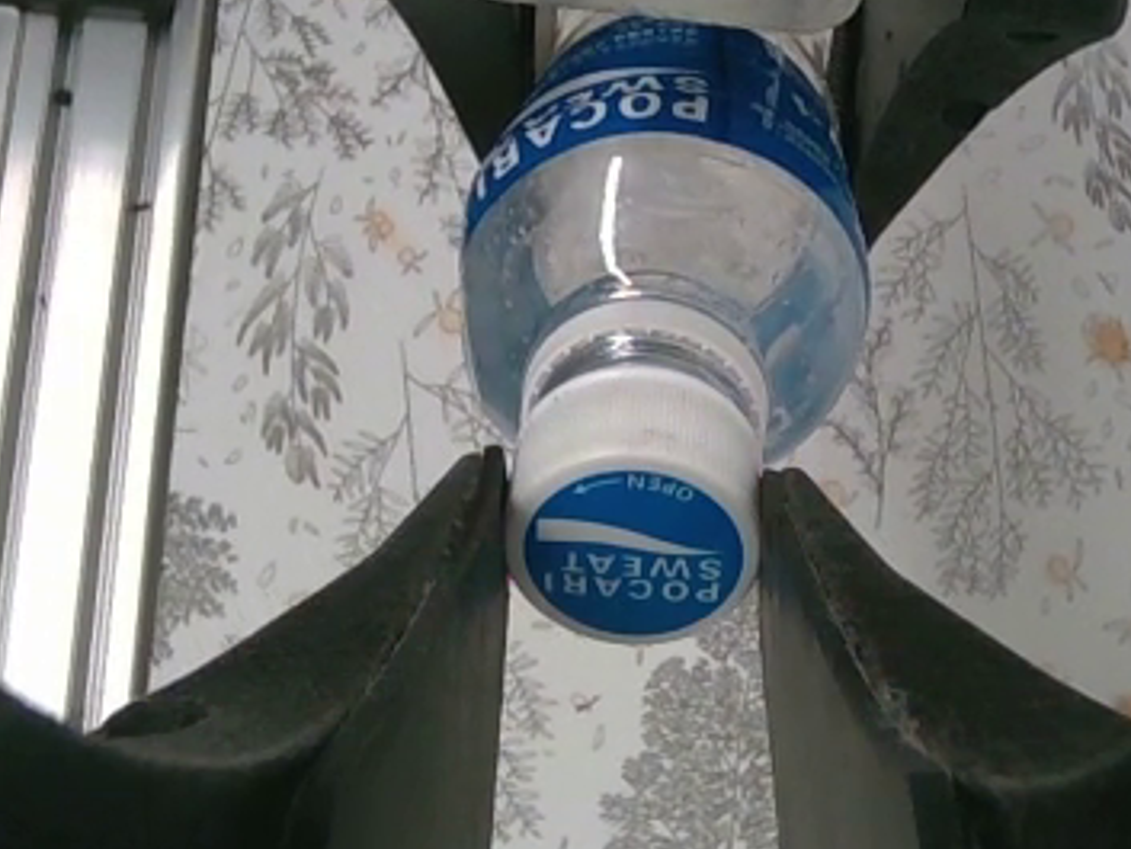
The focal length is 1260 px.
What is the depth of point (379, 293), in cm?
43.8
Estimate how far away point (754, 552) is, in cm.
14.2
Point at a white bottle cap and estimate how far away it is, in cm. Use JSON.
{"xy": [635, 472], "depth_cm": 13.6}
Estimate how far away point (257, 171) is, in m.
0.442
